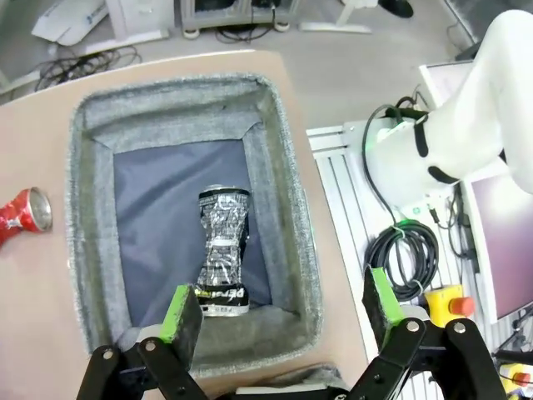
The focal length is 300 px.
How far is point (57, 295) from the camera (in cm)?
28.8
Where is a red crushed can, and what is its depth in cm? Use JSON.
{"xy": [21, 217], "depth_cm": 25.4}
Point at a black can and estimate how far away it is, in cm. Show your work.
Position in the image: (223, 262)
Opposite edges: (222, 316), (223, 186)
Apparent size = sqrt((223 - 222)**2 + (316 - 186)**2) = 130 px
Actual size ~ 12.8 cm
Depth = focal length * actual size / apparent size = 300 * 12.8 / 130 = 29.5 cm
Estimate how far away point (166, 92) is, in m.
0.294
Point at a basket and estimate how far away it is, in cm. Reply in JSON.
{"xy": [285, 157], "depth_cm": 29.8}
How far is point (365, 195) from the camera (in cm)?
54.3
